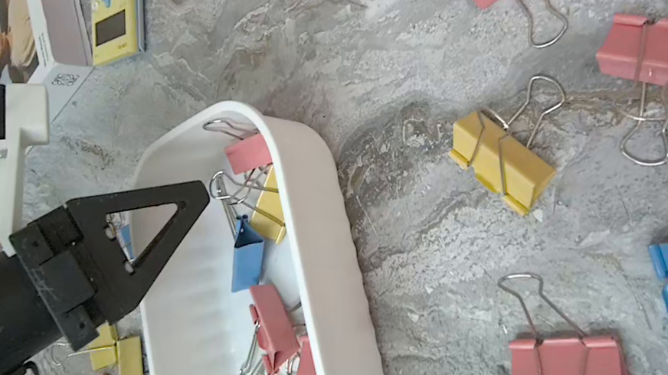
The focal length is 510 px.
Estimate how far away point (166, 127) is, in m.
0.460
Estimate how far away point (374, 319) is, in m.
0.320
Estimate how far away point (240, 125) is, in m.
0.329
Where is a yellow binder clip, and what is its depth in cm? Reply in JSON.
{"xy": [512, 171], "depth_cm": 24.8}
